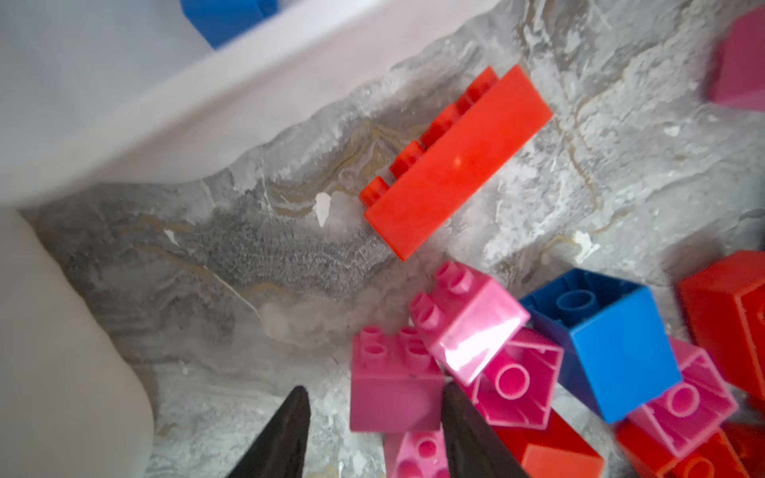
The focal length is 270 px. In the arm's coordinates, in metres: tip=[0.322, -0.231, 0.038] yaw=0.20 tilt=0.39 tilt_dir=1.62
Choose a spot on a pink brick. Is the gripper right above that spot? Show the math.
Pink brick: at (393, 388)
Where the gripper would land: (372, 401)
Offset right in the image: about 0.006 m
Offset up in the image: about 0.007 m
Image right, in the arm's axes = (cos(yaw), sin(yaw)) = (cos(0.20), sin(0.20)) = (0.980, 0.199)
Image up, in the arm's axes = (-sin(yaw), cos(yaw)) = (-0.199, 0.980)
Move = offset right * image right + offset up * image up = 0.006 * (0.980, 0.199) + 0.007 * (-0.199, 0.980) = (0.004, 0.008) m
Target = tip + move = (0.322, -0.231) + (0.004, 0.008) = (0.326, -0.223) m
Distance to move = sqrt(0.004^2 + 0.008^2) = 0.009 m
Lined up (within 0.02 m)? 0.009 < 0.02, so yes
